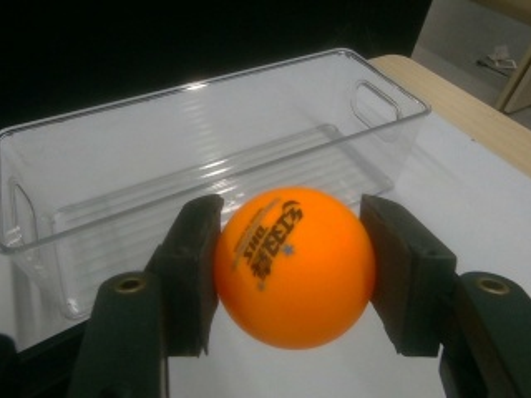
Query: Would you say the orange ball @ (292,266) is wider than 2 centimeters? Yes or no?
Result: Yes.
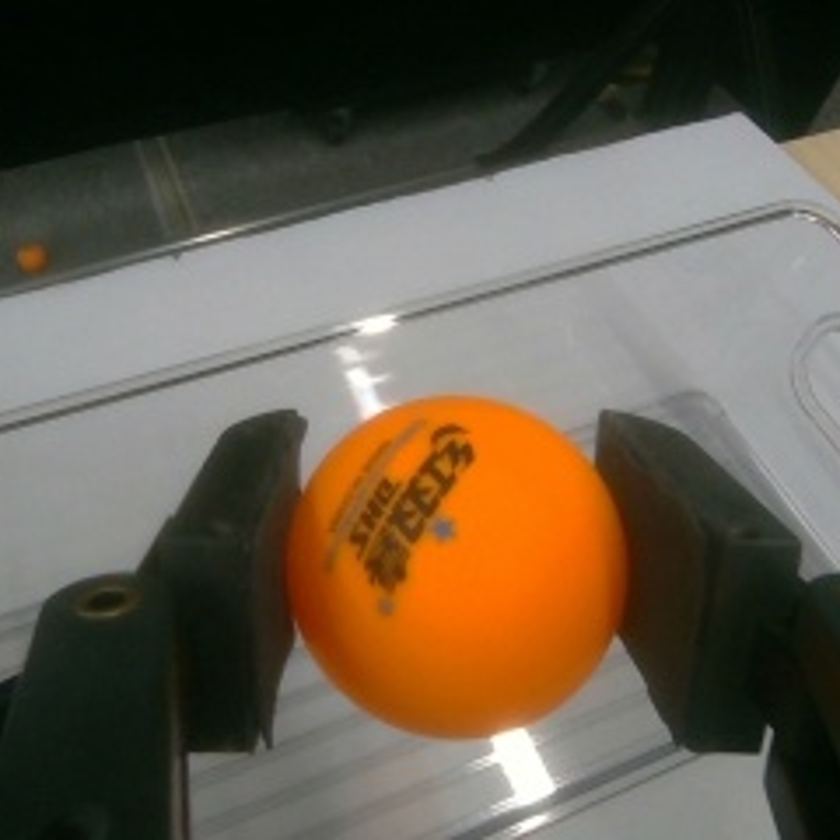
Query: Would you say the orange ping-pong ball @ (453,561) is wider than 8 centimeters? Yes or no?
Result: No.
